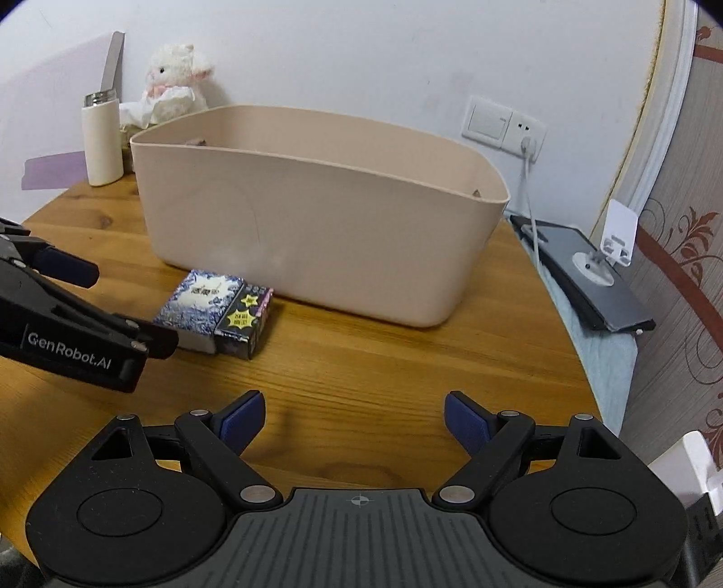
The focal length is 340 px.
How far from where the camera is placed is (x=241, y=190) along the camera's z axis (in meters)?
0.194

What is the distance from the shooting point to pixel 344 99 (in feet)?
1.837

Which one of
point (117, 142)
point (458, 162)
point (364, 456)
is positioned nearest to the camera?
point (364, 456)

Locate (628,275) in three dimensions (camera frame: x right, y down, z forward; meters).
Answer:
(0.628, -0.099, 0.604)

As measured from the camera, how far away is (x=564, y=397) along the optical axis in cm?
23.8

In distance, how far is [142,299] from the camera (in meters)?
0.237

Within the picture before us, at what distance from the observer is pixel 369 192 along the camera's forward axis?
0.595ft

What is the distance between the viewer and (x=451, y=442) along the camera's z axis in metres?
0.196

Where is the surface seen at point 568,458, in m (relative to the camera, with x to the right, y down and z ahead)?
(0.049, 0.033, 0.063)

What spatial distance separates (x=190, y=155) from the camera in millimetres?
182

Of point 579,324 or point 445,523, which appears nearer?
point 445,523

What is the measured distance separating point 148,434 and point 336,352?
16.3 centimetres

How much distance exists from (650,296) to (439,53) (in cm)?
65.7

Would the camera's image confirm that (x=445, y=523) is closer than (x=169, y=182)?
Yes

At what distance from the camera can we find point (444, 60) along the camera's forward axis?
0.488m

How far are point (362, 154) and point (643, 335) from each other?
0.670 m

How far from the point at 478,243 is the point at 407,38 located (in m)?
0.541
